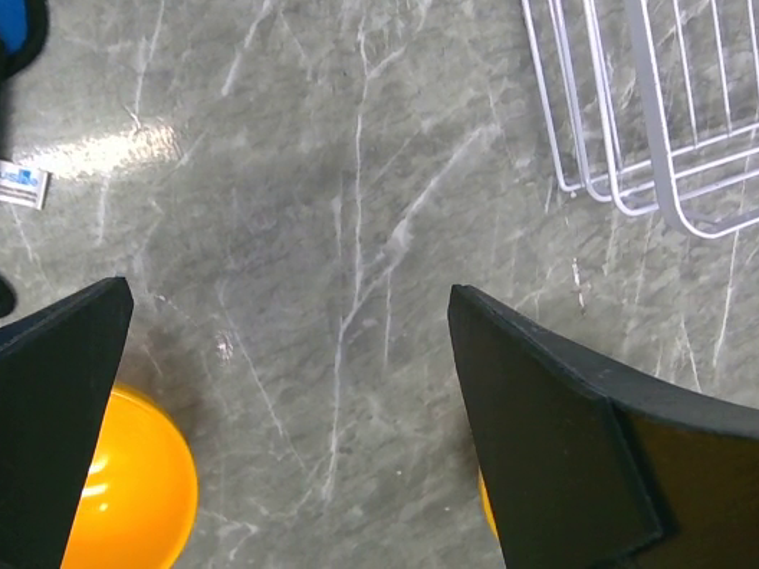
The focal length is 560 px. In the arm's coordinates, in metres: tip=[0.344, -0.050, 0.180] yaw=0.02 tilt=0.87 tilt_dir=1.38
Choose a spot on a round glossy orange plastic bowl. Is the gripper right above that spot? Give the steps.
Round glossy orange plastic bowl: at (137, 505)
Going straight down, the gripper lands at: (230, 249)
Offset right in the image ≈ -0.050 m
Offset up in the image ≈ -0.129 m
Image right, in the arm's axes = (cos(yaw), sin(yaw)) = (cos(0.02), sin(0.02)) = (1.000, 0.020)
Image up, in the arm's axes = (-sin(yaw), cos(yaw)) = (-0.020, 1.000)
Move = offset right × image right + offset up × image up = -0.050 × (1.000, 0.020) + (-0.129) × (-0.020, 1.000) = (-0.047, -0.130) m
Goal = tip + move = (0.344, -0.050) + (-0.047, -0.130) = (0.297, -0.180) m
Distance to move = √((-0.047)² + (-0.130)²) = 0.138 m
Lined up (within 0.02 m)? 0.138 ≥ 0.02, so no
